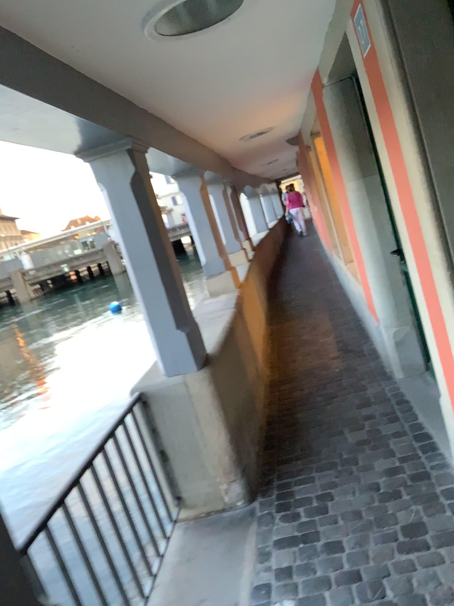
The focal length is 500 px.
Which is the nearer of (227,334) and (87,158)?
(87,158)

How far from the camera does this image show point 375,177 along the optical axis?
303 cm

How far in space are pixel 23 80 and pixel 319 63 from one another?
6.36 feet

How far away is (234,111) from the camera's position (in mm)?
3443

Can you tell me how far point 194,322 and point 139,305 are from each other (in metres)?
0.30

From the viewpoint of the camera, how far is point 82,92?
1.75m

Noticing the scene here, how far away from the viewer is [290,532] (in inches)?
88.6

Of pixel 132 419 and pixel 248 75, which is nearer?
pixel 132 419

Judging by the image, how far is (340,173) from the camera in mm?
3271

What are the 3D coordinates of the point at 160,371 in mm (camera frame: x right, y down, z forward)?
(-329, 380, 2547)

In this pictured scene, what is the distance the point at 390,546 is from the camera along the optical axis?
1983 mm

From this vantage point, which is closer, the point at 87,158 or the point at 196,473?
the point at 87,158

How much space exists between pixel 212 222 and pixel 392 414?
238 cm

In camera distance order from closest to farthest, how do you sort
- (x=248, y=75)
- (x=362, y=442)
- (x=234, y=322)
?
(x=248, y=75) → (x=362, y=442) → (x=234, y=322)

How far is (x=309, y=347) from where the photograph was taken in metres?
4.59

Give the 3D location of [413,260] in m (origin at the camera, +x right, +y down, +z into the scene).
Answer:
(0.70, -0.13, 1.87)

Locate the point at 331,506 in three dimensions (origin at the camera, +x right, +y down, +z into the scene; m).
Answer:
(0.49, 0.97, 2.33)

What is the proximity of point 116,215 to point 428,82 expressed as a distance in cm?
149

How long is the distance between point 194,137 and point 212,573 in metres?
3.11

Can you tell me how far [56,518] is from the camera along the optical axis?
1598 millimetres

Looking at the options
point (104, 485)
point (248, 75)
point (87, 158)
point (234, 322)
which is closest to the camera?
point (104, 485)

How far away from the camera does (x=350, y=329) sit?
4.72 meters

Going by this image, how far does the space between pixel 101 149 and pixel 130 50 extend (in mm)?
589
